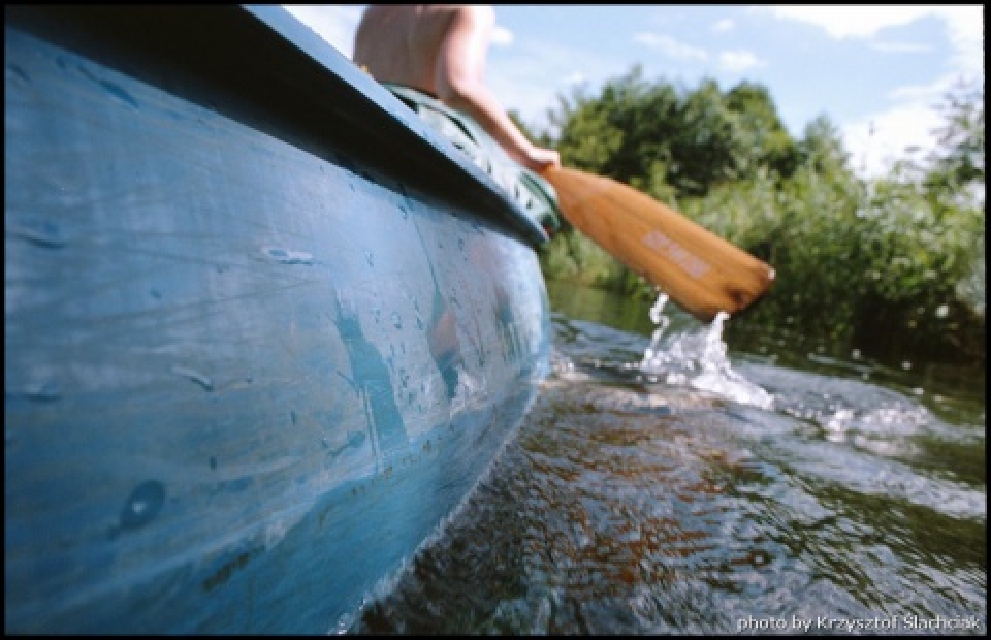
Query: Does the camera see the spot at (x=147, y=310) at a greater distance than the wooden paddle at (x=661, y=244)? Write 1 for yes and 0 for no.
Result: 0
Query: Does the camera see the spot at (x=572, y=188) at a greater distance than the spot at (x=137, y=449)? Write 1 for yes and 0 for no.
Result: 1
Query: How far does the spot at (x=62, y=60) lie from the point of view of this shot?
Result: roughly 44.7 centimetres
